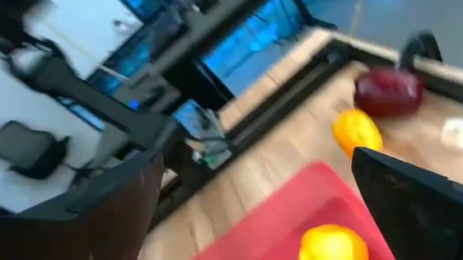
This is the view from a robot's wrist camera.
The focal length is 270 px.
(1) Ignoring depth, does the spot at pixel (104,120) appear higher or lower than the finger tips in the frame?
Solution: higher
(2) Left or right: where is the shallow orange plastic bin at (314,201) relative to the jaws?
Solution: right
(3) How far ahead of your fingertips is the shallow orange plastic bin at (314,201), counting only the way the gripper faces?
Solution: approximately 18.2 cm
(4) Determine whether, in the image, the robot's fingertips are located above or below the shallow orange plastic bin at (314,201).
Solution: above
